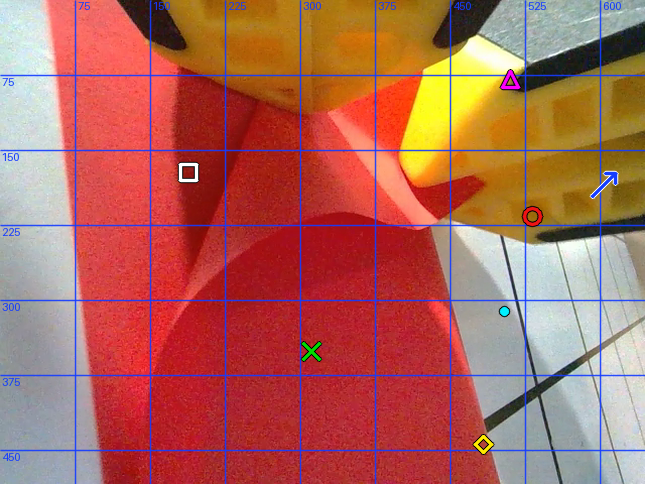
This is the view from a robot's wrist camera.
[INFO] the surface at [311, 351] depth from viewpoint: 3.0 inches.
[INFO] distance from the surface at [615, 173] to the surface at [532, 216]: 0.9 inches.
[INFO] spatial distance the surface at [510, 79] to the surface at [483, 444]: 3.8 inches.
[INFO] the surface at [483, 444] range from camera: 4.4 inches.
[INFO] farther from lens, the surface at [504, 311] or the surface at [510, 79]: The surface at [504, 311].
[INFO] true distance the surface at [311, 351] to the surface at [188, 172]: 1.5 inches.
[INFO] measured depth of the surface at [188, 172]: 2.6 inches.
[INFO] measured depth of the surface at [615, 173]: 3.8 inches.
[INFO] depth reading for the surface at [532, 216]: 4.4 inches.
